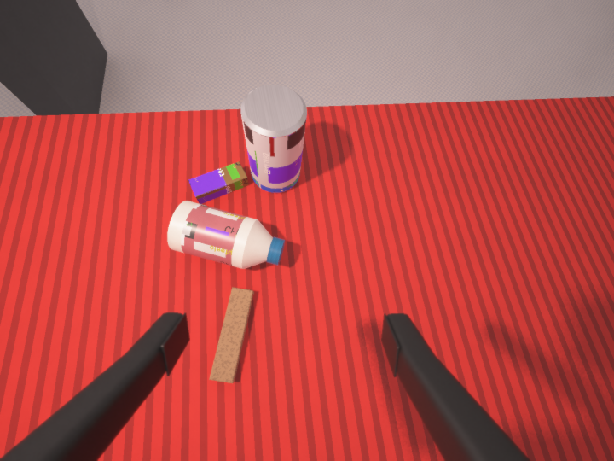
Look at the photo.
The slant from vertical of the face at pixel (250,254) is 37°.
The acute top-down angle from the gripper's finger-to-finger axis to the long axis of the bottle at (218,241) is 14°.
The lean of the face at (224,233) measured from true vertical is 82°.
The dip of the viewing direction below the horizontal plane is 69°.
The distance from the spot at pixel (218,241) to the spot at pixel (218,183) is 9 centimeters.
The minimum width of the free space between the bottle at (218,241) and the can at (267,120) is 5 centimeters.
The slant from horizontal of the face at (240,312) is 0°.
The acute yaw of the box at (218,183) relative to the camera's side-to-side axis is 27°.
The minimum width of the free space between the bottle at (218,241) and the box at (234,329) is 2 centimeters.
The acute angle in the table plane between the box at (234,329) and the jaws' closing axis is 81°.
